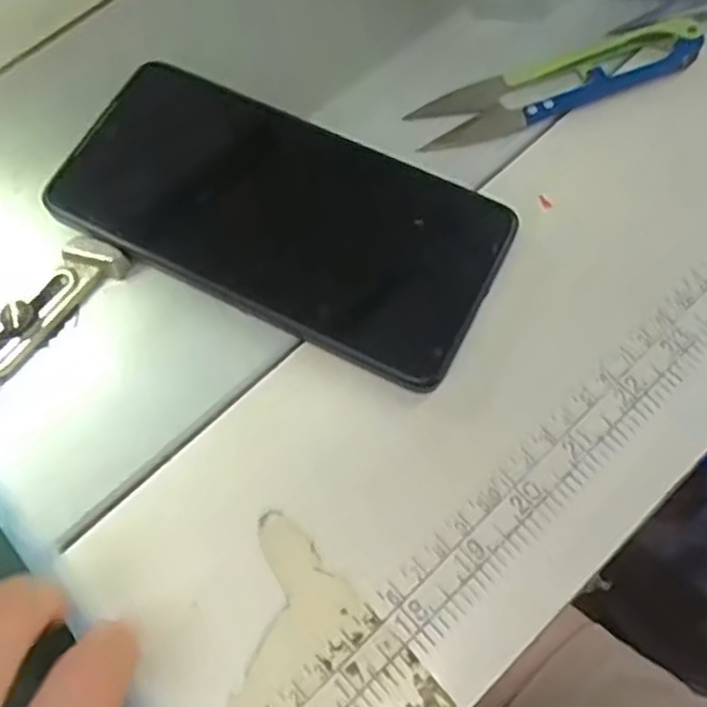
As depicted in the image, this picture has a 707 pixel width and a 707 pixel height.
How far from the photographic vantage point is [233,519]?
0.793ft

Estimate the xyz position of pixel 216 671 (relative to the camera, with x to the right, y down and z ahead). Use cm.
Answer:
(-4.2, 9.6, 22.4)

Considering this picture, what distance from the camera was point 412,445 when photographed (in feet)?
0.812

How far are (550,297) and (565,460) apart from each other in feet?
0.194

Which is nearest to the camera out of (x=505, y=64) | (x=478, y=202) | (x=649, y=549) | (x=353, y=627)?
(x=353, y=627)

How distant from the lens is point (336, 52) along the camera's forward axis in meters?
0.303

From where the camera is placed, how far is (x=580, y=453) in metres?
0.245

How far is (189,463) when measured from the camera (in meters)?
0.250

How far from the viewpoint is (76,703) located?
177 mm

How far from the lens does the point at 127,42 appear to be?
0.309 m

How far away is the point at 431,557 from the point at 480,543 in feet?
0.053

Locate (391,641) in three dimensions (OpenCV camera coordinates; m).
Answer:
(0.012, 0.088, 0.226)

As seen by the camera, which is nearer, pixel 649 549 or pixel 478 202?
pixel 478 202

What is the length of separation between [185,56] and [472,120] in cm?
11.9

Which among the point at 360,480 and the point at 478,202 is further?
the point at 478,202

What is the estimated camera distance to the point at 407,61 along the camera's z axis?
0.303 meters

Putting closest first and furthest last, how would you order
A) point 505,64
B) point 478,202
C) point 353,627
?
1. point 353,627
2. point 478,202
3. point 505,64

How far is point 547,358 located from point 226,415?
0.113 m

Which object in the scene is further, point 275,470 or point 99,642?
point 275,470

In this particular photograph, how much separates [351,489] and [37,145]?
18.8 centimetres

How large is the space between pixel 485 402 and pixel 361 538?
61 mm

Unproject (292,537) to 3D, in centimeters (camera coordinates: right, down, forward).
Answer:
(-2.0, 5.9, 23.8)

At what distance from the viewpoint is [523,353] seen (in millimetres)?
258
